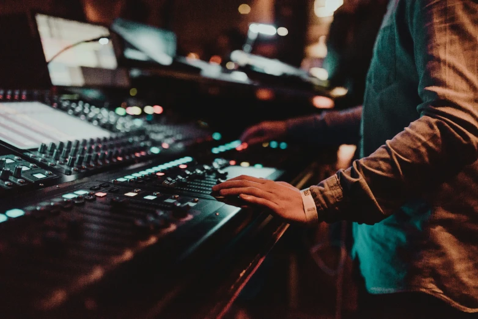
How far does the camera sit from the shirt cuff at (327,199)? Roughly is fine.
77 centimeters or so.
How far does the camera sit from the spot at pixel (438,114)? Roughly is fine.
72 centimeters or so.
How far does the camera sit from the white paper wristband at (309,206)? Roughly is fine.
78 centimeters or so.
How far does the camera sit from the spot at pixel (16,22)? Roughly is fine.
103 centimeters or so.
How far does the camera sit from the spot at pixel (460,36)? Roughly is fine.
72 centimeters or so.
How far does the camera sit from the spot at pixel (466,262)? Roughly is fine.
85 centimeters or so.
